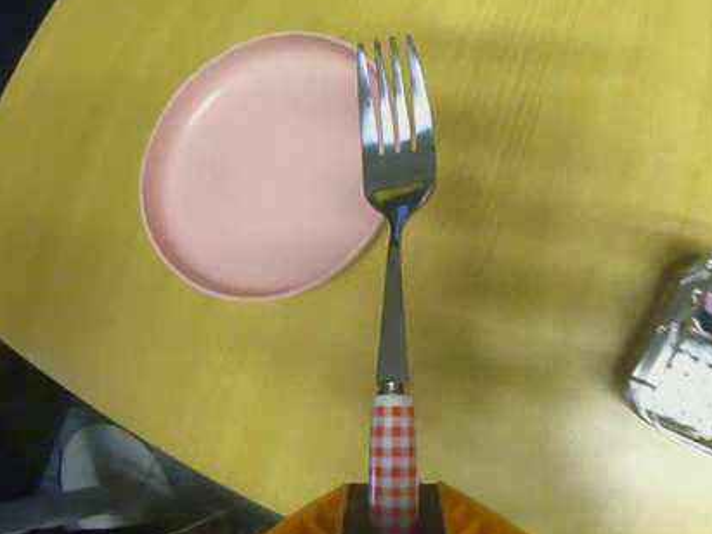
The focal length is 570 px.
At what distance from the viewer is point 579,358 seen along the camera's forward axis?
301 millimetres

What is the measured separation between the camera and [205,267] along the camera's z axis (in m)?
0.391

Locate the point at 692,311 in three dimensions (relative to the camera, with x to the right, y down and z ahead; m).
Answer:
(0.174, 0.026, 0.259)

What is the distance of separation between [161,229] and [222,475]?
20.9 cm

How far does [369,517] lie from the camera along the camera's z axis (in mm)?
123

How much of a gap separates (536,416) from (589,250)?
0.115 meters

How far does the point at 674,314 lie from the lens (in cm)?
26.9

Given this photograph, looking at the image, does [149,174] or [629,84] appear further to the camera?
[149,174]

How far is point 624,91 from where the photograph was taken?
1.035 ft

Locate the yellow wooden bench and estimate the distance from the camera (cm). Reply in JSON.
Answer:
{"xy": [595, 146], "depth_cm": 31.8}

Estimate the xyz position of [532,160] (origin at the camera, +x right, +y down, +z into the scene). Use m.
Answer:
(0.107, -0.076, 0.331)

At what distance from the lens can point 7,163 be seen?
20.78 inches

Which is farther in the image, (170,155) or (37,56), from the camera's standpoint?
(37,56)

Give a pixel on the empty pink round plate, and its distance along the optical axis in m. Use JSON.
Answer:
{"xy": [248, 167], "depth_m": 0.397}

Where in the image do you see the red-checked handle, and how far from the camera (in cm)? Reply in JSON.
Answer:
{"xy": [394, 463], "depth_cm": 13.2}

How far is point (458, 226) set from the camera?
1.122ft

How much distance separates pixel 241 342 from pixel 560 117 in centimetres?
27.1

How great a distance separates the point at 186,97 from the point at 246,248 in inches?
5.75

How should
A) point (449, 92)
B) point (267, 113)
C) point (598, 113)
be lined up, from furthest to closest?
point (267, 113) → point (449, 92) → point (598, 113)

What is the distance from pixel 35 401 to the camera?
1.321 m
